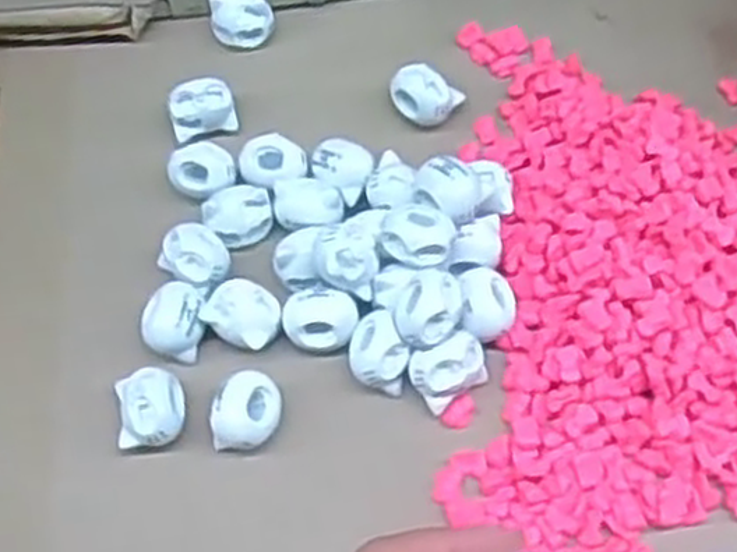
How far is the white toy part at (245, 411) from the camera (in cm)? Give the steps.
Endpoints: (245, 370), (245, 451)
Actual size ≈ 2.7 cm
Size in the image = 451 − 370 = 81 px
Focal length ≈ 1060 px
Distance from the camera = focal length × actual size ÷ size in the image = 1060 × 2.7 ÷ 81 = 35.3 cm
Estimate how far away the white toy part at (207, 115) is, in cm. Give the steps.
Endpoints: (168, 116), (235, 101)
Actual size ≈ 2.7 cm
Size in the image = √((235 − 168)² + (116 − 101)²) = 69 px
Distance from the camera = focal length × actual size ÷ size in the image = 1060 × 2.7 ÷ 69 = 41.5 cm
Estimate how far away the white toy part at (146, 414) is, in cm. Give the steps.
Endpoints: (150, 366), (150, 448)
Actual size ≈ 2.7 cm
Size in the image = 448 − 366 = 82 px
Distance from the camera = focal length × actual size ÷ size in the image = 1060 × 2.7 ÷ 82 = 34.9 cm
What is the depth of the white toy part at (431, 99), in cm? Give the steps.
Endpoints: (395, 72), (449, 117)
Actual size ≈ 2.8 cm
Size in the image = √((449 − 395)² + (117 − 72)²) = 70 px
Distance from the camera = focal length × actual size ÷ size in the image = 1060 × 2.8 ÷ 70 = 42.4 cm
